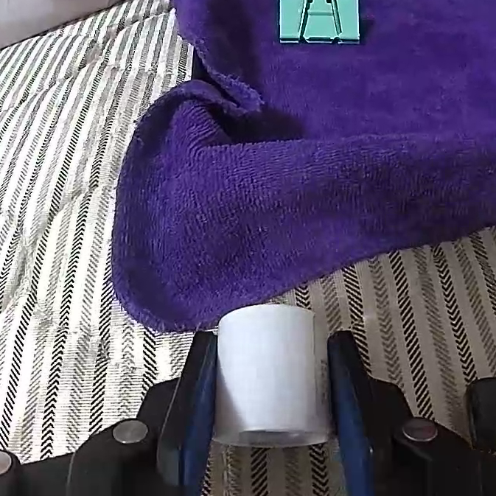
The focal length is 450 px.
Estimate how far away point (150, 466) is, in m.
0.070
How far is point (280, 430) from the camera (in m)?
0.090
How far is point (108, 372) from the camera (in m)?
0.126
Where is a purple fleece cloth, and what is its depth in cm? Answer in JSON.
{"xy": [478, 105], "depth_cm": 18.2}
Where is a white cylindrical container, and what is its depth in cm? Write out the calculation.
Position in the image: (273, 362)
Edges: (217, 375), (327, 375)
Apparent size = 327 - 217 = 110 px
Physical size ≈ 2.6 cm
Distance = focal length * physical size / apparent size = 450 * 2.6 / 110 = 10.6 cm
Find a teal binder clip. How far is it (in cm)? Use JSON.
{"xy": [323, 19], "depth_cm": 21.3}
